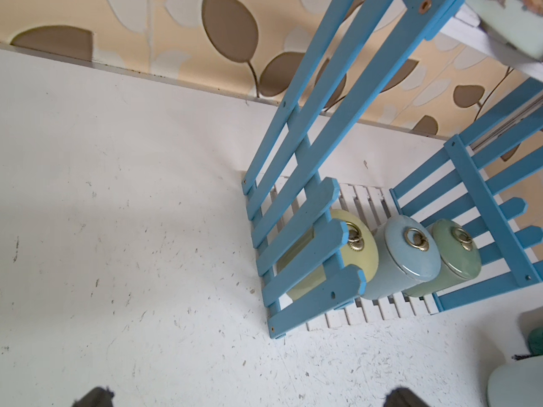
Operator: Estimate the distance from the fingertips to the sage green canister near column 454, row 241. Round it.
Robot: Around 14in, I'd say.
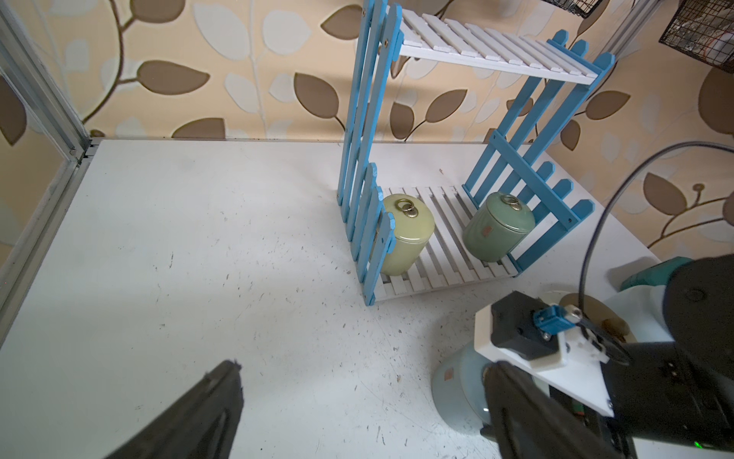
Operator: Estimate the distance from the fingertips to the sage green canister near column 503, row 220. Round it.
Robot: Around 14in, I'd say.
